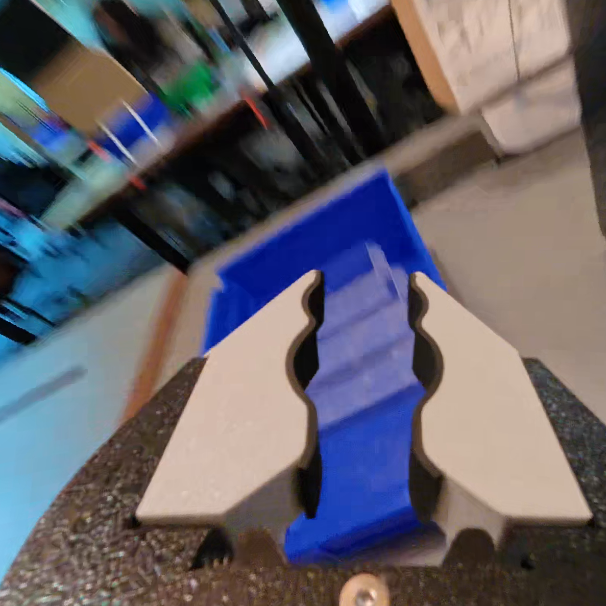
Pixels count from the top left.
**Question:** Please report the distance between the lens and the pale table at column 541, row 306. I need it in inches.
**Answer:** The pale table at column 541, row 306 sits about 12.1 inches away.

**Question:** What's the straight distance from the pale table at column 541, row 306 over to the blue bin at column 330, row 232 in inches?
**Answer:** 8.7 inches or so.

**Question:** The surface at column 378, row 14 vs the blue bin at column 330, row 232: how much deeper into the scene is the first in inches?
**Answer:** by 31.3 inches

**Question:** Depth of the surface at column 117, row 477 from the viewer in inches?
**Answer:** Roughly 2.9 inches from the viewpoint.

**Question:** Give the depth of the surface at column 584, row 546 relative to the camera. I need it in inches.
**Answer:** 2.0 inches from the camera.

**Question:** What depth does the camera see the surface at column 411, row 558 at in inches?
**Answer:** It's roughly 10.1 inches from the lens.

